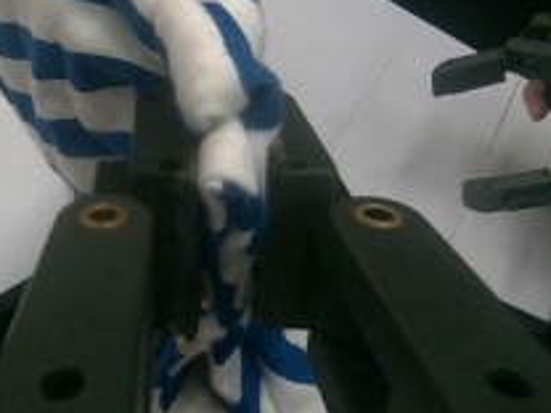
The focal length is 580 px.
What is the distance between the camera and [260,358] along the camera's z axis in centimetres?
10.9

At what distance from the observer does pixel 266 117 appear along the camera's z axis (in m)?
0.10

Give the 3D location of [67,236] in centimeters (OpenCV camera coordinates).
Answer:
(-2.7, 0.4, 7.0)

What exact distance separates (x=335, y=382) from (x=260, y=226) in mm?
24

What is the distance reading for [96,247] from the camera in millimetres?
69

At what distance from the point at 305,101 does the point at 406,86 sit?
0.09 metres

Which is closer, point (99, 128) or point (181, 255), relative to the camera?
point (181, 255)

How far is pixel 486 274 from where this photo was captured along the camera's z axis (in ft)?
1.22

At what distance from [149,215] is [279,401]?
0.168 ft

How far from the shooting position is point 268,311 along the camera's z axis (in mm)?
95

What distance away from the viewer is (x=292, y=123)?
10.2cm

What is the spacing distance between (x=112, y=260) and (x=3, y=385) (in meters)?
0.02

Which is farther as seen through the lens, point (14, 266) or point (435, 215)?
point (435, 215)

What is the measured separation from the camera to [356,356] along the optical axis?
0.266 feet

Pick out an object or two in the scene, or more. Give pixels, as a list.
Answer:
- striped cloth (64, 54)

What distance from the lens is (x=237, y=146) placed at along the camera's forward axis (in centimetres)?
9.0

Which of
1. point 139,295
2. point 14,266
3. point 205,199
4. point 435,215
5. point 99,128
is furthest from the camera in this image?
point 435,215

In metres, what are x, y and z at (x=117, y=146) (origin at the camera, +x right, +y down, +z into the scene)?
(-0.036, -0.013, 0.125)
